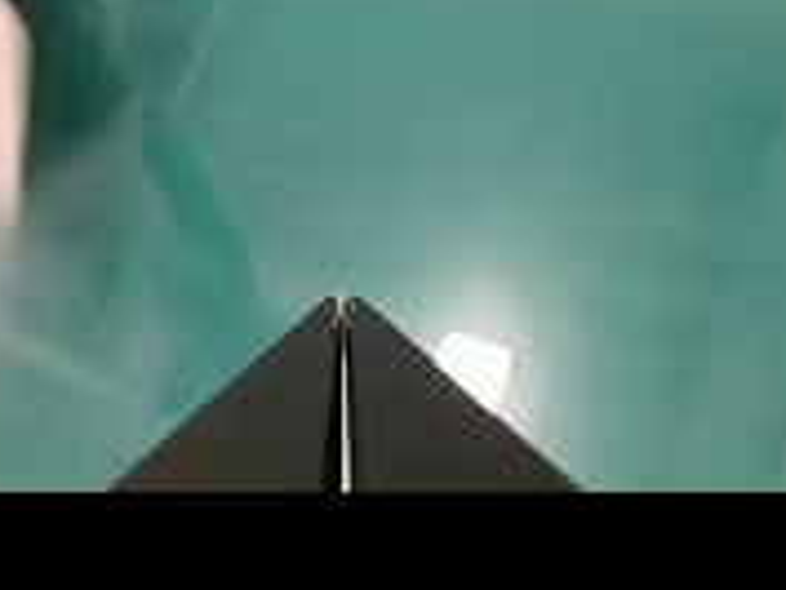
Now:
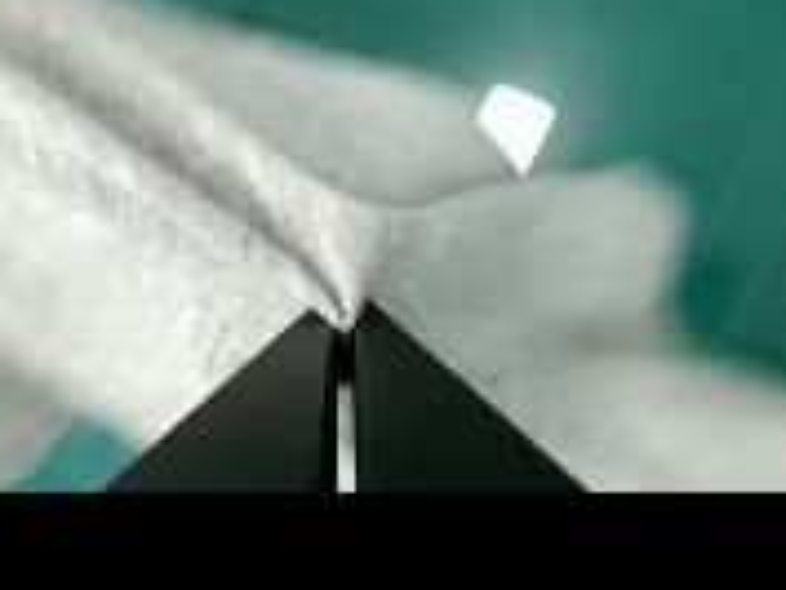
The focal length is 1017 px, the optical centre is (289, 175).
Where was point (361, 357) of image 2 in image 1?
on the gripper
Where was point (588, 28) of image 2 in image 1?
hidden
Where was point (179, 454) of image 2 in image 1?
on the gripper
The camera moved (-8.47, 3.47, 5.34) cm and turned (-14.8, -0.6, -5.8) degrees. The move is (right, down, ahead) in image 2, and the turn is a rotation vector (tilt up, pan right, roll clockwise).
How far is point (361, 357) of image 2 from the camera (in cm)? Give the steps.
Match in image 1: it moves with the camera, so can't triangulate
Estimated depth ~ 14.0 cm
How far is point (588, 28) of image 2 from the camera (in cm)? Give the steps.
Match in image 1: hidden, so can't triangulate
Estimated depth ~ 47.2 cm
